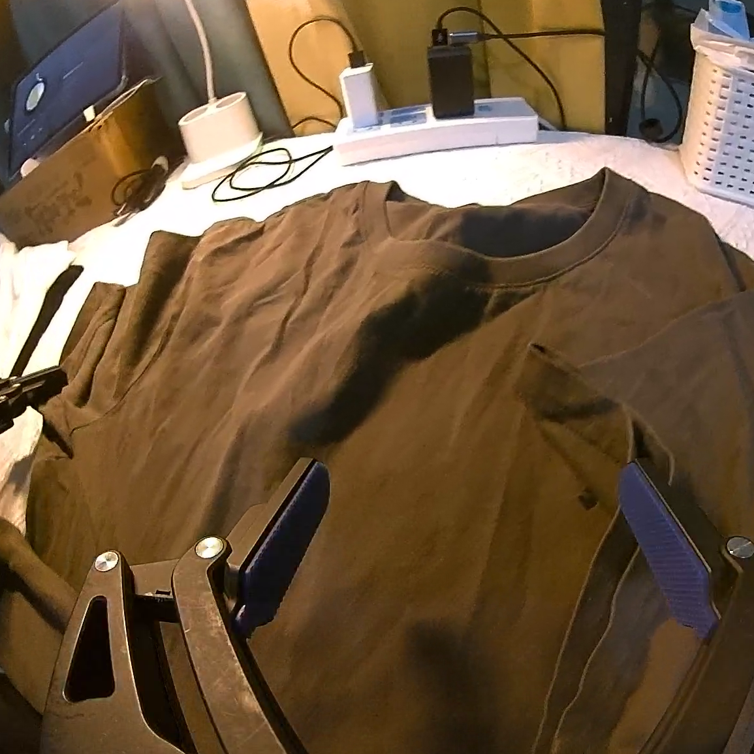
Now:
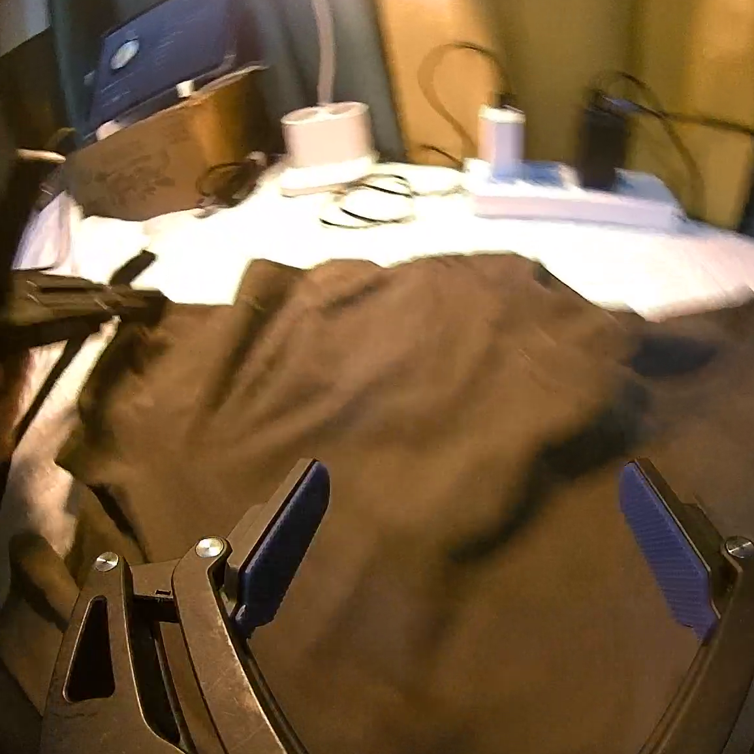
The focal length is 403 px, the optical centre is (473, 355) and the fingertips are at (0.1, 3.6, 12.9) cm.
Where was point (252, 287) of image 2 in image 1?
[155, 257]
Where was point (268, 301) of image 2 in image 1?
[167, 267]
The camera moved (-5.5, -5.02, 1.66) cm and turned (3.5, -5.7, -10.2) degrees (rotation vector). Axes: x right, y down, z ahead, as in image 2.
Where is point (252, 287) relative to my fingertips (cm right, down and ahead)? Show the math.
Match in image 1: (155, 257)
Lens distortion: too large to triangulate
Estimated depth ≈ 22.6 cm
Right of the camera ≈ -14.1 cm
Down from the camera ≈ -4.3 cm
From the fingertips = (right, down, depth) - fingertips = (-14.1, -4.3, 22.6) - (0.1, 3.6, 12.9) = (-14.2, -7.9, 9.7) cm
Between the fingers? no
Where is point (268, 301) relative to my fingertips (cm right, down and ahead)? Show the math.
Match in image 1: (167, 267)
Lens distortion: too large to triangulate
Estimated depth ≈ 23.2 cm
Right of the camera ≈ -13.1 cm
Down from the camera ≈ -3.4 cm
From the fingertips = (right, down, depth) - fingertips = (-13.1, -3.4, 23.2) - (0.1, 3.6, 12.9) = (-13.2, -7.0, 10.3) cm
Between the fingers? no
